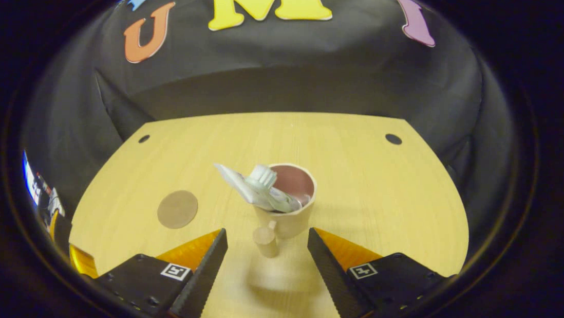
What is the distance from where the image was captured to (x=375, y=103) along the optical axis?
1.549 ft

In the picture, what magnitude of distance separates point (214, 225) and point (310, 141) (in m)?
0.314

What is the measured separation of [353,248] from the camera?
0.098m

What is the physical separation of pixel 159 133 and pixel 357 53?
774 millimetres

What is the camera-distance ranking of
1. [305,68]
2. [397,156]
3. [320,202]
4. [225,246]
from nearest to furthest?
[225,246] < [320,202] < [397,156] < [305,68]

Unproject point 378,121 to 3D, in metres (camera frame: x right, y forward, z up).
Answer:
(0.341, 0.493, 0.149)

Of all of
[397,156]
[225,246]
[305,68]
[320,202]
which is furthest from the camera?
[305,68]

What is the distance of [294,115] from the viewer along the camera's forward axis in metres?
0.539

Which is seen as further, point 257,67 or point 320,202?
point 257,67

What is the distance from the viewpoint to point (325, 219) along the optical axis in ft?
0.831

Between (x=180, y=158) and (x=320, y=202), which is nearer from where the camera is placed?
(x=320, y=202)

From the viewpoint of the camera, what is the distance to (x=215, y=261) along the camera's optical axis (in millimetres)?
95

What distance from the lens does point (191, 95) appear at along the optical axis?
50.2 centimetres

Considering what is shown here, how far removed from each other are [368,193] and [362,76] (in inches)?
15.23

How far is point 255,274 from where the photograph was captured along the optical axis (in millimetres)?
182

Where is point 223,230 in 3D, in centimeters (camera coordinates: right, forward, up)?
(-5.3, 13.4, -7.6)

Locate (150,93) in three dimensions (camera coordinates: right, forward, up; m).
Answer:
(-0.555, 0.482, 0.323)

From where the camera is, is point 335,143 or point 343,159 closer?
point 343,159

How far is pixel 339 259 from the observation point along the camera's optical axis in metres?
0.085

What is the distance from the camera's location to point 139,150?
44.1 centimetres

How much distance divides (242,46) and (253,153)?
1.207 ft

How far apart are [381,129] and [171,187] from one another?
24.36 inches

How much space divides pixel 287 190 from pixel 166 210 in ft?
0.849
